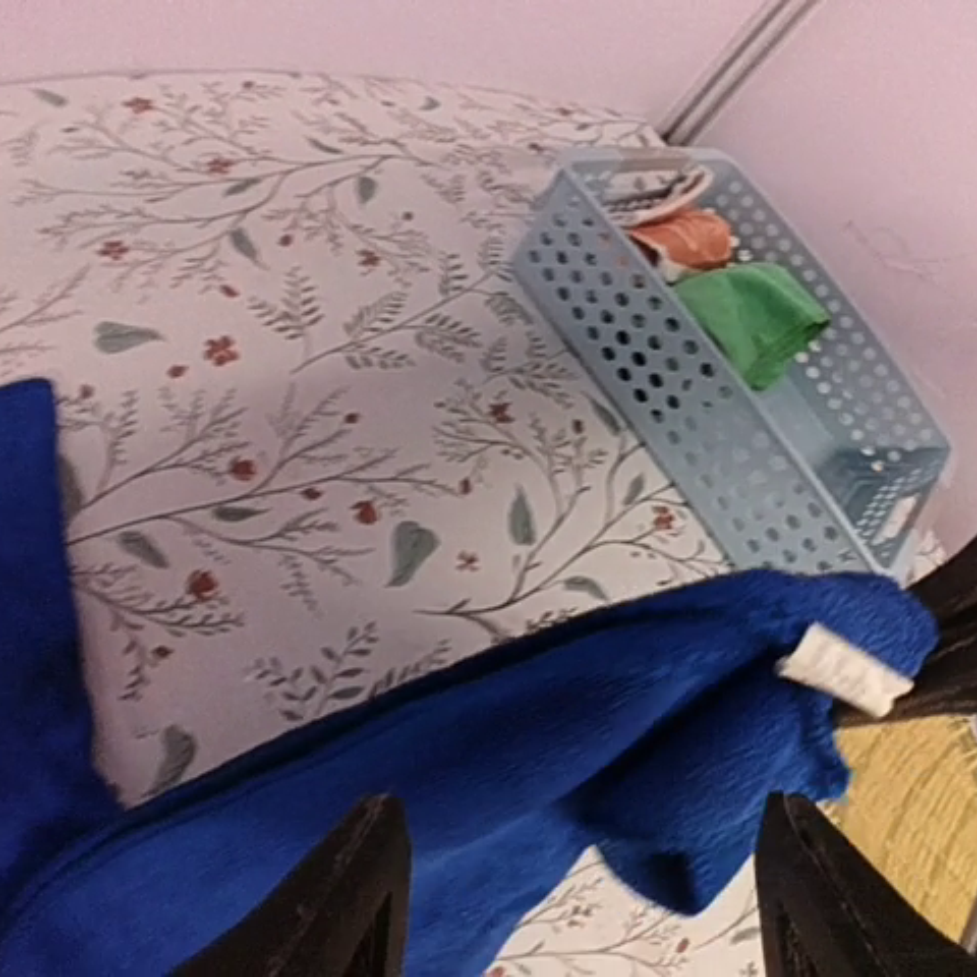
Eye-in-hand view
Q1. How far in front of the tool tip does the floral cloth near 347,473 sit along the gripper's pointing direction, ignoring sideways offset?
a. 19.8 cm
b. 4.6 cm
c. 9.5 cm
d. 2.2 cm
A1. a.

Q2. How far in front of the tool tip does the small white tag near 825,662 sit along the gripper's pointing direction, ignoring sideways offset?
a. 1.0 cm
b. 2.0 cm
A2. b.

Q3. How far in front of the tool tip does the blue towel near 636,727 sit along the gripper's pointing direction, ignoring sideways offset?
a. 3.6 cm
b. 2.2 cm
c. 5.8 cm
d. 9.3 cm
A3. b.

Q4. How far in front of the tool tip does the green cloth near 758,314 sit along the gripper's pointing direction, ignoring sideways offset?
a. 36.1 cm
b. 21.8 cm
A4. a.

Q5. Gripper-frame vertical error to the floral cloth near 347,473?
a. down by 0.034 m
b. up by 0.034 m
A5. a.

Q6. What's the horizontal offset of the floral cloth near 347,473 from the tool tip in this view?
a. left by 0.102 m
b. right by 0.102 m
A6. a.

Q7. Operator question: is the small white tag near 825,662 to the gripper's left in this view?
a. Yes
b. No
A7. b.

